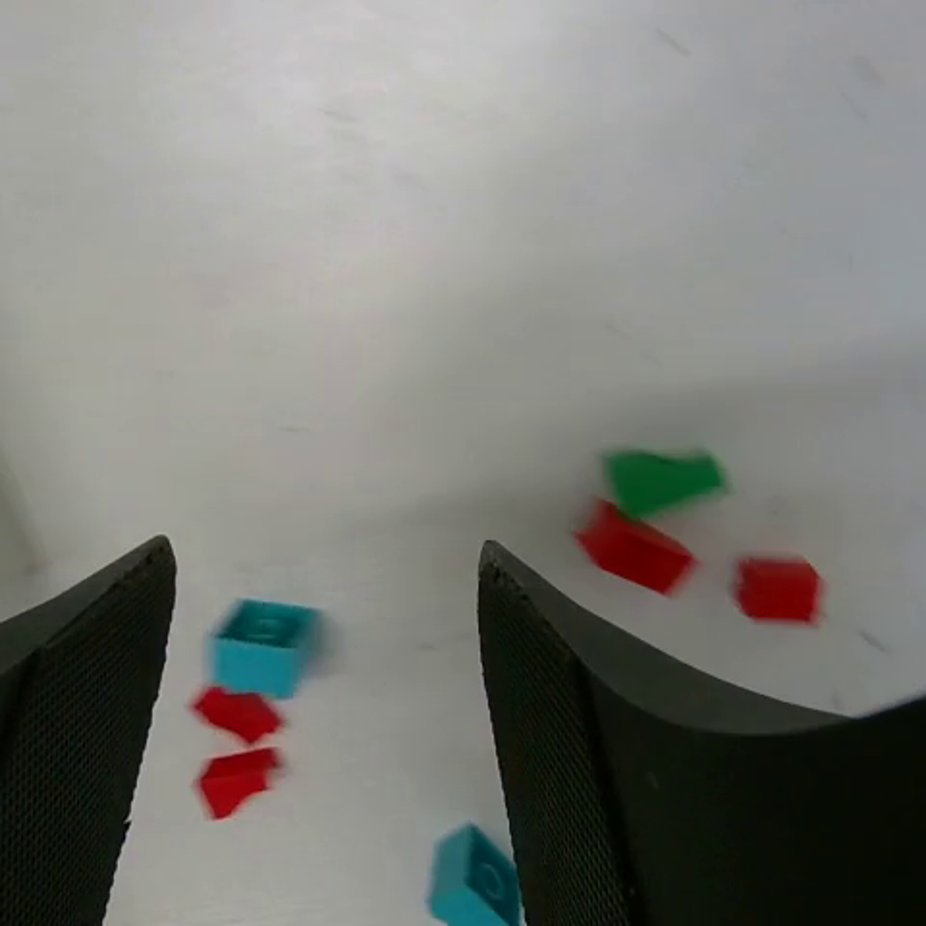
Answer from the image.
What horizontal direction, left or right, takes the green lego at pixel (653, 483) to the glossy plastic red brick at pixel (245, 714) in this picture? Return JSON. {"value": "left"}
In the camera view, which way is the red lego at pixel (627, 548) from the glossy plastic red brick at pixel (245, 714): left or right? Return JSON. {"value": "right"}
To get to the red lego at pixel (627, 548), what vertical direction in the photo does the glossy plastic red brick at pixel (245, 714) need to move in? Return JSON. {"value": "up"}
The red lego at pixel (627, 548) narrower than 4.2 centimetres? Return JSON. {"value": true}
